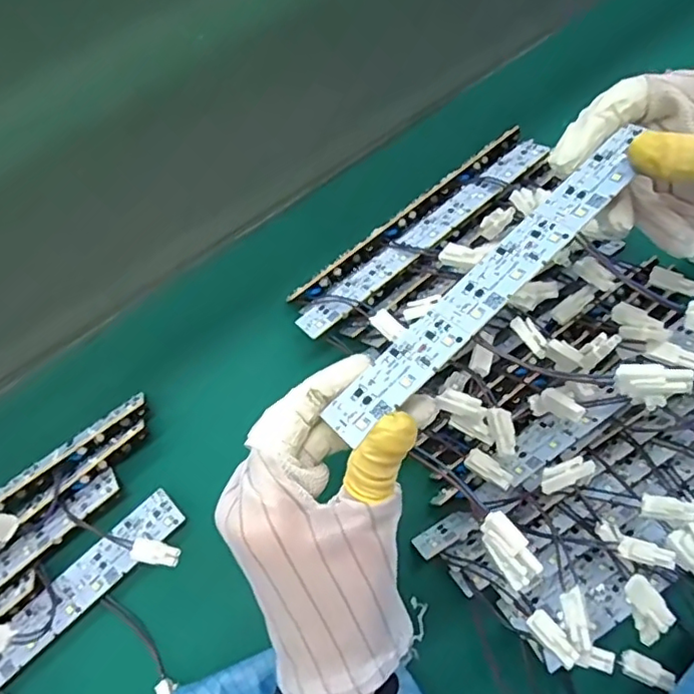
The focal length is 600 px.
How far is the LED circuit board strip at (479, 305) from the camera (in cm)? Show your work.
Edge pixels: (327, 425), (638, 130)
True size ≈ 17.9 cm
Size in pixels = √((638 - 327)² + (425 - 130)²) = 429 px
Distance from the camera = focal length × true size / size in pixels = 600 × 17.9 / 429 = 25.0 cm
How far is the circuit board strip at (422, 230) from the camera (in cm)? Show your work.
Edge pixels: (302, 331), (538, 143)
True size ≈ 18.6 cm
Size in pixels = √((538 - 302)² + (331 - 143)²) = 302 px
Distance from the camera = focal length × true size / size in pixels = 600 × 18.6 / 302 = 37.0 cm
